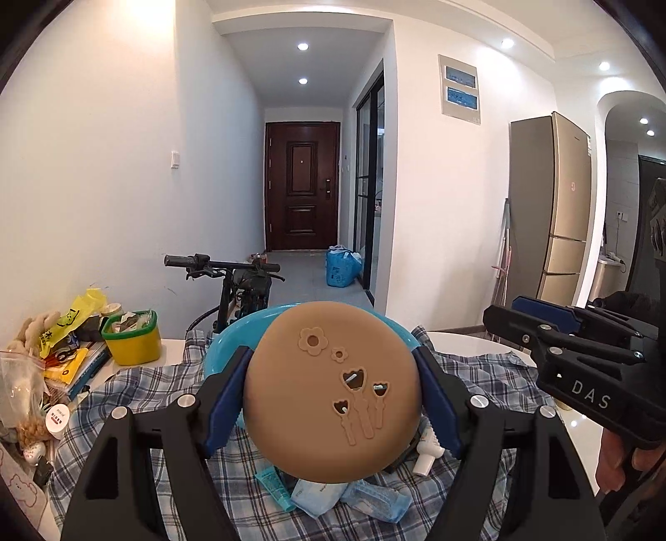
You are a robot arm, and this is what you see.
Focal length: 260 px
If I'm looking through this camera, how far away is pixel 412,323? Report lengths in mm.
around 1841 mm
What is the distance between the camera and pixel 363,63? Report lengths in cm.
around 187.5 cm
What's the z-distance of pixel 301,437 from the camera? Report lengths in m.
around 0.081 m
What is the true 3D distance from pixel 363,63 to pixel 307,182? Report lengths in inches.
around 87.9 in
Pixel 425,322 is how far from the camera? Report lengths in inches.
around 72.9 in
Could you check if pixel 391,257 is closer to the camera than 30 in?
no
